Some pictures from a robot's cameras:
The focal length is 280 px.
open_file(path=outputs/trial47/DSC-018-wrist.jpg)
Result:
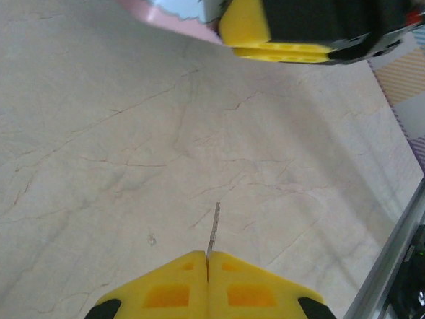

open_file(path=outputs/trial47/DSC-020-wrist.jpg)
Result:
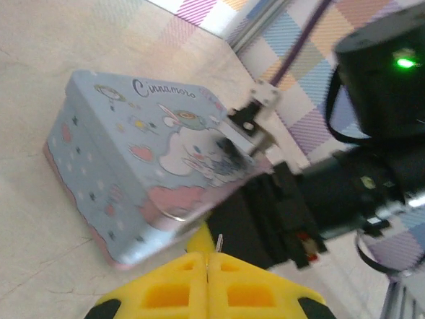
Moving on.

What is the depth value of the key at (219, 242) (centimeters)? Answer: 20.0 cm
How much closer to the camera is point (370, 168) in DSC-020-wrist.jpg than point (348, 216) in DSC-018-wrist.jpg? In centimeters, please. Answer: 16.4 cm
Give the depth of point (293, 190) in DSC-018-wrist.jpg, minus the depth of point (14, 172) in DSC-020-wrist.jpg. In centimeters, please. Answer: 9.9 cm
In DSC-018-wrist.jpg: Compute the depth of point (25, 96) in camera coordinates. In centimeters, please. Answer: 16.8 cm
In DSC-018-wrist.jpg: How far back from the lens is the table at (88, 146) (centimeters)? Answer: 18.1 cm
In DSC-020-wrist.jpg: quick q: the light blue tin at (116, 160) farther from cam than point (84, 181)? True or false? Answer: false
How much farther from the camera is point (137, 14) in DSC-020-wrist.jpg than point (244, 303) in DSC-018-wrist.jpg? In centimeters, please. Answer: 42.7 cm
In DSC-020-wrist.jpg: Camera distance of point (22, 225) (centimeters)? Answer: 18.3 cm
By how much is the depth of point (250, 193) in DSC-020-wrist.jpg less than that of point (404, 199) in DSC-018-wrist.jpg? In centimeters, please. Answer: 27.7 cm
